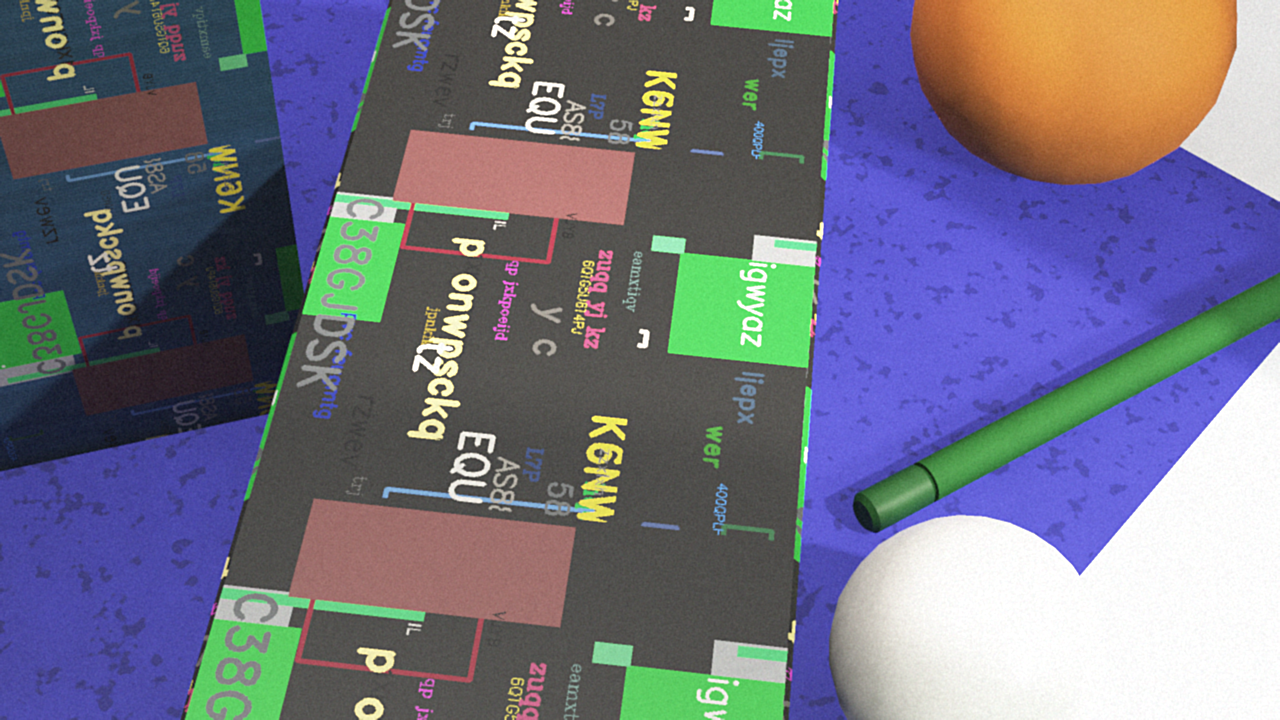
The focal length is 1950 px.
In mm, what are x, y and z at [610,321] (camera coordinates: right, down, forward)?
(-4, -5, 275)

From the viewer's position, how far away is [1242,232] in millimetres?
396

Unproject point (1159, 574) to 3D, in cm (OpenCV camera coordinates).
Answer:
(9.1, 3.8, 34.3)

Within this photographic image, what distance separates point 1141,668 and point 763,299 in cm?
10.5

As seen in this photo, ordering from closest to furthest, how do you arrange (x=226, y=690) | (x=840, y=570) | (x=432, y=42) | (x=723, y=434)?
(x=226, y=690), (x=723, y=434), (x=432, y=42), (x=840, y=570)

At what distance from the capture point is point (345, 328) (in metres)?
0.273

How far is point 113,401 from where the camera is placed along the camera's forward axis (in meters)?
0.342

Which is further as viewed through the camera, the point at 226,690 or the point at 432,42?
the point at 432,42

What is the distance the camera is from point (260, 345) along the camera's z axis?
1.124ft

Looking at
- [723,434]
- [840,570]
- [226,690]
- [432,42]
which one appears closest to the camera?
[226,690]

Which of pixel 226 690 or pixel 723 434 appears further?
pixel 723 434

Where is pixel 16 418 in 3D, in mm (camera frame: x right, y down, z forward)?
(-108, 10, 338)

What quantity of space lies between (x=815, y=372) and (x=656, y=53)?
0.084m

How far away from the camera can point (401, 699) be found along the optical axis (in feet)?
0.775

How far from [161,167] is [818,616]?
0.434 feet

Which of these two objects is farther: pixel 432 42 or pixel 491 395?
pixel 432 42

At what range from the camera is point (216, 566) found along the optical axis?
338 millimetres

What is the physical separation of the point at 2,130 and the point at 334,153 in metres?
0.117

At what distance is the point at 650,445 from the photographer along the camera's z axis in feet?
0.858

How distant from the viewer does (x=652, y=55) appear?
31.0cm

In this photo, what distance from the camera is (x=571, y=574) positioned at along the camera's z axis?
248mm

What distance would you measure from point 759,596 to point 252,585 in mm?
64

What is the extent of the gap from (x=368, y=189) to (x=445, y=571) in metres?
0.069
